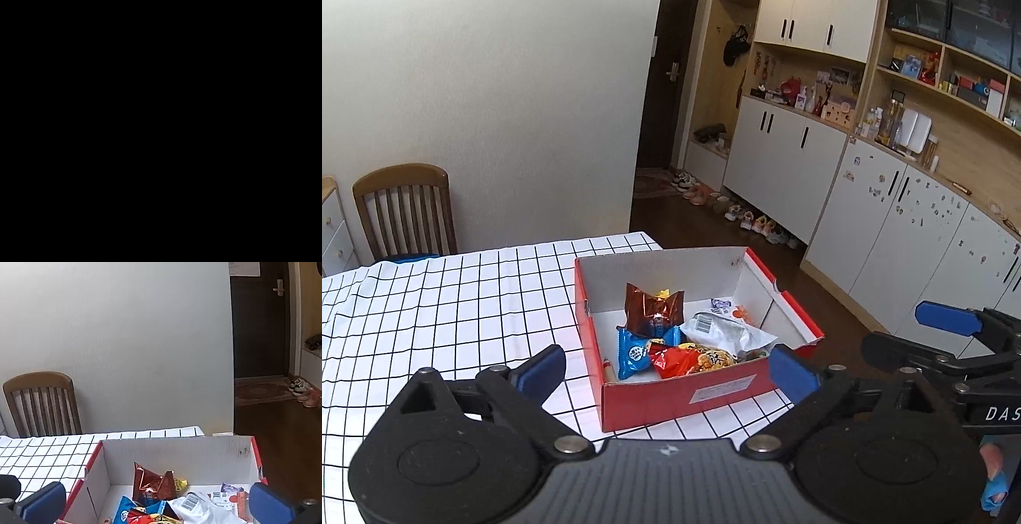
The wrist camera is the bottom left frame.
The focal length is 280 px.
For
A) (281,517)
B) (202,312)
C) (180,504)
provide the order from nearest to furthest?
(281,517) → (180,504) → (202,312)

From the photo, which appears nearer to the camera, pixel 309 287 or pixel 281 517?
pixel 281 517

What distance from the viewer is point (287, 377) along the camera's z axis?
3000mm

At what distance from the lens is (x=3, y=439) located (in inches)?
29.64

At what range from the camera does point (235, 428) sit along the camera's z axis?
7.233 feet

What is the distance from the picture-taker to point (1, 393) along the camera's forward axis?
1.39 m

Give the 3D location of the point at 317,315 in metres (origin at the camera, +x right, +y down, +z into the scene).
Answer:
(1.684, -0.867, 2.659)

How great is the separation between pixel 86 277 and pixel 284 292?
2358mm

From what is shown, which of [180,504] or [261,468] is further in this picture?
[180,504]

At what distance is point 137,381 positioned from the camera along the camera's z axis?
4.617ft

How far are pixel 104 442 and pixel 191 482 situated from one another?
7.17 inches

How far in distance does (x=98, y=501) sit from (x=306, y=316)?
2.95m

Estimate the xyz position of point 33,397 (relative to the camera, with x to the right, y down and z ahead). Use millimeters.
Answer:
(-672, 15, 1389)

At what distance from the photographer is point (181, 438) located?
0.49 metres

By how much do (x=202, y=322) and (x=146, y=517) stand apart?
108.7 cm

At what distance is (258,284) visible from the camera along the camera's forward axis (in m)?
2.73

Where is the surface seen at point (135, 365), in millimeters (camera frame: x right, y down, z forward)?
(-126, -135, 1377)

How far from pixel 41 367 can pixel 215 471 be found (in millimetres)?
1143

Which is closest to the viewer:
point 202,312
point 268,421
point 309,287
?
point 202,312

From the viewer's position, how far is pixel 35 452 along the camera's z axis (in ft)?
2.26

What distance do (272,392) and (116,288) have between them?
2.04 metres

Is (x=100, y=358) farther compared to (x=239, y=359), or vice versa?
(x=239, y=359)

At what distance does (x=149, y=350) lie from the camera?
1354mm
